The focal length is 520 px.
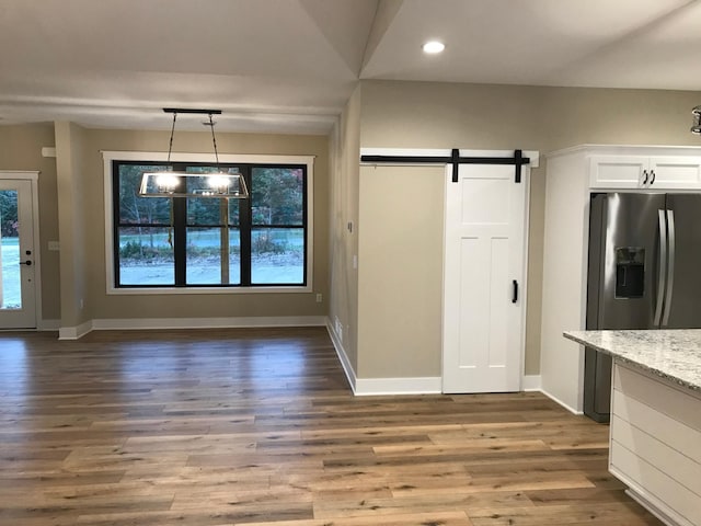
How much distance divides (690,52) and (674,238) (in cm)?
126

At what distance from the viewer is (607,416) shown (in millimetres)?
3855

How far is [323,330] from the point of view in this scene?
706 cm

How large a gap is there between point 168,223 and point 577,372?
17.9ft

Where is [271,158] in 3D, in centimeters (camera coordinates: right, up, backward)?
(-109, 143, -716)

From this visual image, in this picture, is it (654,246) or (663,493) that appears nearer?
(663,493)

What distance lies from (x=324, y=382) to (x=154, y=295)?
347 centimetres

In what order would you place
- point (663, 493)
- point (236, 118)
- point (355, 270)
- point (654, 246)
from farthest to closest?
point (236, 118), point (355, 270), point (654, 246), point (663, 493)

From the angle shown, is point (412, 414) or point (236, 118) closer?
point (412, 414)

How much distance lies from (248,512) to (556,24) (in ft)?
10.5

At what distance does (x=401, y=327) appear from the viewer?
14.6 feet

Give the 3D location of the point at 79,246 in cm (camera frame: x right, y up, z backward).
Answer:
(-344, 22, -662)

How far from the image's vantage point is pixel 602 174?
154 inches

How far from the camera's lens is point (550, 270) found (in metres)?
4.44

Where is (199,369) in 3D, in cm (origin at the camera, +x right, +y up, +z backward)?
(-149, -106, -518)

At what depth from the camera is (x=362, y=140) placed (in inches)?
168

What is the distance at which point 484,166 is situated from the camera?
4.37 meters

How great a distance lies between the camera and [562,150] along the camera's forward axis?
13.8ft

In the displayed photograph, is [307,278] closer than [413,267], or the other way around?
[413,267]

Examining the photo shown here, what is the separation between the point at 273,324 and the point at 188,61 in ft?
13.5

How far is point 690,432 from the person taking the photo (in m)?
2.27

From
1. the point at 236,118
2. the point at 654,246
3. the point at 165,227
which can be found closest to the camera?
the point at 654,246

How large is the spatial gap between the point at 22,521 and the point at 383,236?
9.85 ft
